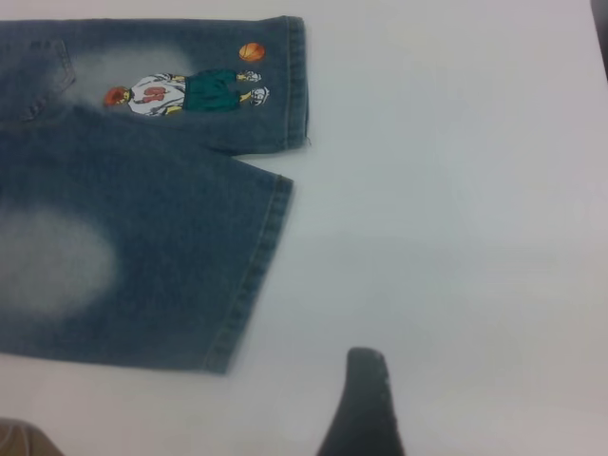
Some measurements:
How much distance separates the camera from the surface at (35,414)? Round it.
I'd say 17 inches.

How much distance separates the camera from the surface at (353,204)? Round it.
I'd say 20 inches.

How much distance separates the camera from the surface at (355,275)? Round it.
I'd say 19 inches.

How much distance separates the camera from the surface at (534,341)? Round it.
I'd say 17 inches.

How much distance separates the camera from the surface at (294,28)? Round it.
I'd say 25 inches.

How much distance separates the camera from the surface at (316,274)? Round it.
I'd say 19 inches.

